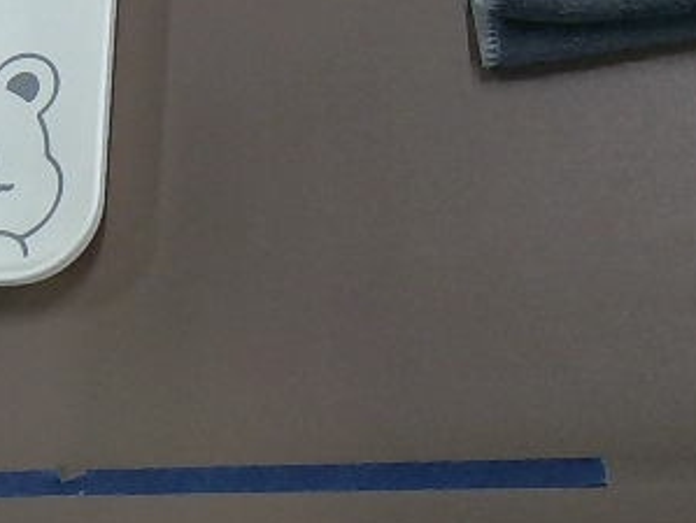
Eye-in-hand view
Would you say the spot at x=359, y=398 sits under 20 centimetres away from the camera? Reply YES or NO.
NO
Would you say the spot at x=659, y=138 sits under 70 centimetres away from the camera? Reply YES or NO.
YES
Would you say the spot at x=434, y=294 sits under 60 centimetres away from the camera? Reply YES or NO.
YES
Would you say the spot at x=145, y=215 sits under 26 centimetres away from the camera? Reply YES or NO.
NO
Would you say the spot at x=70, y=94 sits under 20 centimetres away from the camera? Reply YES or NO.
NO
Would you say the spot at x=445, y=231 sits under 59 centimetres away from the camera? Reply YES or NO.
YES
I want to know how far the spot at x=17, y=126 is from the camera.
44.6 centimetres
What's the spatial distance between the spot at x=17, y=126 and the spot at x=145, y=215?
7.2 centimetres
